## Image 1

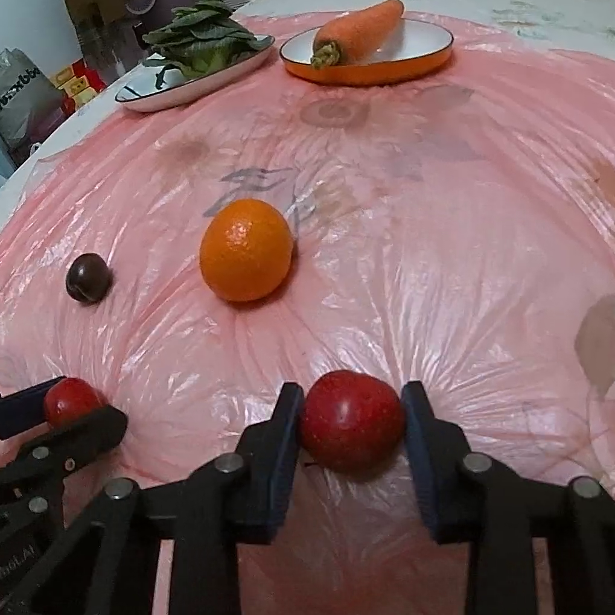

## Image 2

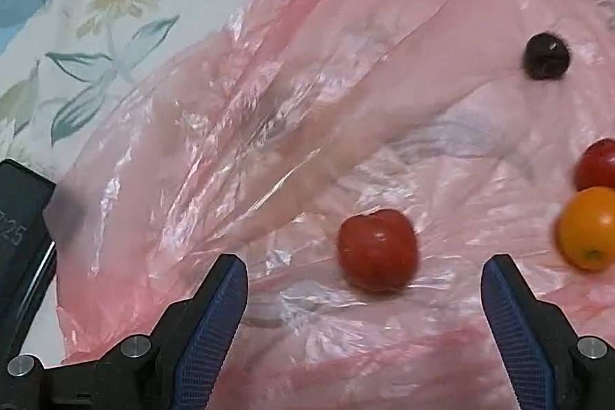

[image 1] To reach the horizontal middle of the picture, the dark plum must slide right.
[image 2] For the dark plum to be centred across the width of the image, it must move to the left.
